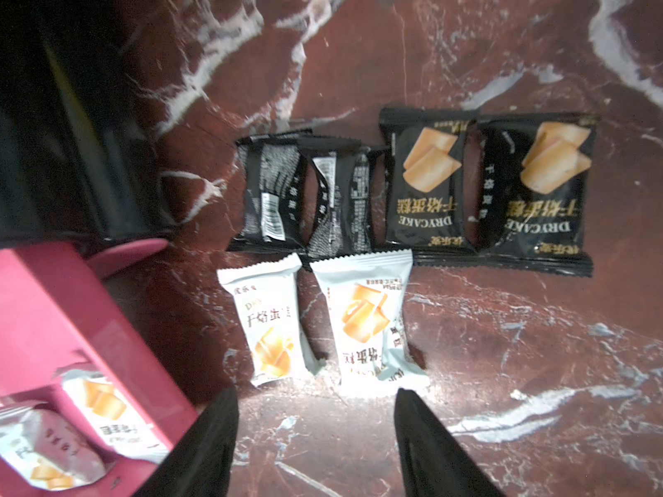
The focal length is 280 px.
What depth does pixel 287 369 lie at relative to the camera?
7.04 inches

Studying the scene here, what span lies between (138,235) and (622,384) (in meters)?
0.287

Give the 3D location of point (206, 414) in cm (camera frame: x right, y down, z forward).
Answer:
(-3.6, 4.4, 7.9)

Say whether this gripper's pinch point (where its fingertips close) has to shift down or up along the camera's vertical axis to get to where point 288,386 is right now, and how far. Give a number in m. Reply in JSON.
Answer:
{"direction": "down", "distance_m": 0.044}

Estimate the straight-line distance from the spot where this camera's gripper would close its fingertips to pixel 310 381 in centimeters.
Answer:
11.1

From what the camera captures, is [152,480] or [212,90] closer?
[152,480]

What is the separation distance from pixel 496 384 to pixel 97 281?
23.7 cm

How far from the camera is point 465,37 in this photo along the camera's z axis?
6.46 inches

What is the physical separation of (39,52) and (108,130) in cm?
4.4

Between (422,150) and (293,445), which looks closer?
(422,150)

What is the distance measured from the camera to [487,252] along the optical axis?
15.4 centimetres

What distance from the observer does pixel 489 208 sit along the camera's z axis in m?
0.160

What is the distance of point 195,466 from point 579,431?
208mm

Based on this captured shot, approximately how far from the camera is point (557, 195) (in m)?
0.139

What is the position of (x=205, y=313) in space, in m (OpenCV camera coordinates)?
(-0.099, 0.047, 0.213)

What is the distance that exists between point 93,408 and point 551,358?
0.277 metres

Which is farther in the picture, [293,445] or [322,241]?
[293,445]

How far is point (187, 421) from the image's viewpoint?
168 mm

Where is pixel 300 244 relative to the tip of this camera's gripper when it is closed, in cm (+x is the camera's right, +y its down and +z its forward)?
(-1.5, -5.2, 7.8)

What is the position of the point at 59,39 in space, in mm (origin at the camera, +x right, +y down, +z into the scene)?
(-164, -117, 155)

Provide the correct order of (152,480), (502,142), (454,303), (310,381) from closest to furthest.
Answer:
(152,480), (502,142), (454,303), (310,381)

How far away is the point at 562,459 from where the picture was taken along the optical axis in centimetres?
17.2

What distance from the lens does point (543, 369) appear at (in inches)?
6.70

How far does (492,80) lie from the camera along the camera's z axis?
0.164 metres

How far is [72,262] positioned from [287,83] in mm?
159

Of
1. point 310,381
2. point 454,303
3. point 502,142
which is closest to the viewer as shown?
point 502,142

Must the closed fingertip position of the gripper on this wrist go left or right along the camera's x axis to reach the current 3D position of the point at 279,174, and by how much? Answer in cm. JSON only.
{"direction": "left", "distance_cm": 2.6}
